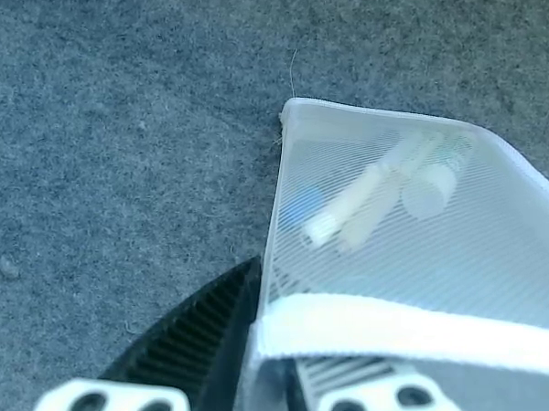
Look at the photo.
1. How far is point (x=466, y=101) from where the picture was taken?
26.2 centimetres
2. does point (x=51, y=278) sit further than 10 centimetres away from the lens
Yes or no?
Yes
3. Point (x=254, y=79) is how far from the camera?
26.2 centimetres
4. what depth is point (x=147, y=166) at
26.0 centimetres
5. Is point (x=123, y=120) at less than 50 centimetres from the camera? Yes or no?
Yes
